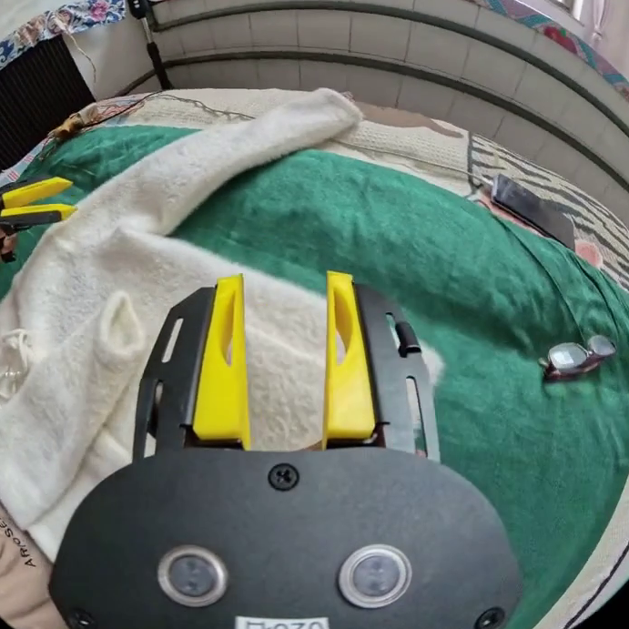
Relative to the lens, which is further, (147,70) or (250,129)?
(147,70)

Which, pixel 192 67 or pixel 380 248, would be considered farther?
pixel 192 67

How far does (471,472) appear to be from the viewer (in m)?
0.206

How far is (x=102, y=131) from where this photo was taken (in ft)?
1.315

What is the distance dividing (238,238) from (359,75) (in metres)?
0.979

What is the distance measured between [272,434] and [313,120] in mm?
432

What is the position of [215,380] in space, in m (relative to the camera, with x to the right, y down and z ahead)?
(-0.029, 0.020, 0.072)

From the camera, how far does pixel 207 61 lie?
0.752m

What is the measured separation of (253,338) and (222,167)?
0.221 meters

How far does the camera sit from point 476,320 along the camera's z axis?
255 mm

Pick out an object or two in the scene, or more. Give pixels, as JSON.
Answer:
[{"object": "beige fuzzy jacket", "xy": [126, 277]}]

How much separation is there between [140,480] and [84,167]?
0.672 metres

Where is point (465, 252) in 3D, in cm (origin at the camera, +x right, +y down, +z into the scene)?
(17.9, -6.7, 26.7)

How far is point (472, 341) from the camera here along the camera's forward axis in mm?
253

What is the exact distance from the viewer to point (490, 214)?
28.9 cm

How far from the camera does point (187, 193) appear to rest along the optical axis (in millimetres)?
263

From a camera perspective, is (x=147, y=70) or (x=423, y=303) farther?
(x=147, y=70)

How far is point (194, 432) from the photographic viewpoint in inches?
2.47
